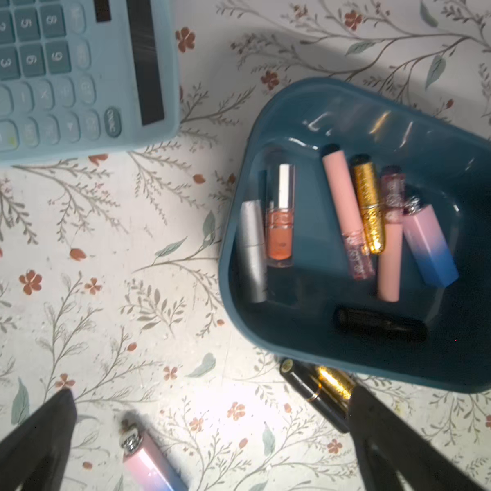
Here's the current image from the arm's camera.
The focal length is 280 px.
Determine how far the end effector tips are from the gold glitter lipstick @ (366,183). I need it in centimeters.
21.1 cm.
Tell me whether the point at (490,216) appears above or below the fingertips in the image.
Above.
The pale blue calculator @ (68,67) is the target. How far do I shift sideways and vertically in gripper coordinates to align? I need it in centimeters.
Left: 9.4 cm, up: 10.5 cm.
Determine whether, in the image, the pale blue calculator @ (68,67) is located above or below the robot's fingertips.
Above.
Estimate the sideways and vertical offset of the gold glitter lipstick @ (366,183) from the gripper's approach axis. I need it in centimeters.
Right: 13.1 cm, up: 2.8 cm.
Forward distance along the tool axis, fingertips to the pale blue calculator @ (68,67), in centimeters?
15.2 cm.
